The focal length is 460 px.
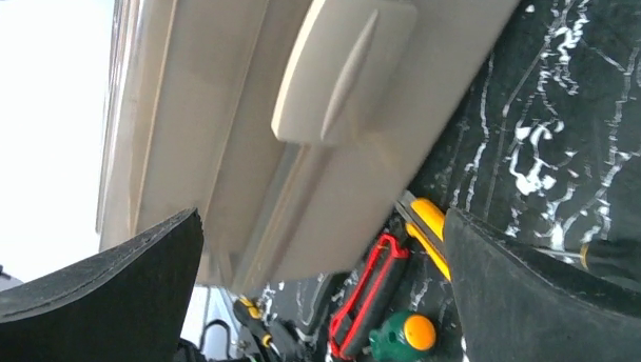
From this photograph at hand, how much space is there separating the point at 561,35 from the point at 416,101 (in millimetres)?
89

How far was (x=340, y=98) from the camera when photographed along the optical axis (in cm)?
24.1

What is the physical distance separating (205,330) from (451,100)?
718mm

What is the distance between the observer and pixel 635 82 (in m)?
0.209

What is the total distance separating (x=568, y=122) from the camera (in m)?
0.239

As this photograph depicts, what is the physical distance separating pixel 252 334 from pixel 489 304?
22.46 inches

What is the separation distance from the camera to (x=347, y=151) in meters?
0.293

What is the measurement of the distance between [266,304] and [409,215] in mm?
356

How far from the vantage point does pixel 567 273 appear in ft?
0.296

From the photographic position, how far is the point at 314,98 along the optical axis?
237 millimetres

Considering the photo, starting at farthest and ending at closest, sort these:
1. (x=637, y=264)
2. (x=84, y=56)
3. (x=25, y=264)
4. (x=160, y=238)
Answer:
(x=25, y=264) → (x=84, y=56) → (x=637, y=264) → (x=160, y=238)

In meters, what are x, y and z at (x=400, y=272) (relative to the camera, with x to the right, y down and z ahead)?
(0.061, 0.069, 0.352)

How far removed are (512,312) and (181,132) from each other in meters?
0.205

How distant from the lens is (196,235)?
0.141 m

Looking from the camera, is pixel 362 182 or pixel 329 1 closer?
pixel 329 1

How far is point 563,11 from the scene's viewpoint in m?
0.244

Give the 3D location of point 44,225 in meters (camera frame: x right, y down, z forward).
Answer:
(-0.446, 0.072, 0.746)

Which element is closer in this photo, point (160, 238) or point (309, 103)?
point (160, 238)

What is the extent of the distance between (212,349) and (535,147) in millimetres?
707

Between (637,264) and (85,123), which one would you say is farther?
(85,123)

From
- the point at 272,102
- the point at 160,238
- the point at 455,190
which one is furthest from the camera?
the point at 455,190

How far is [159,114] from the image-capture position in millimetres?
245

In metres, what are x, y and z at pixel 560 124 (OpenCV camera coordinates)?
(0.130, -0.031, 0.244)
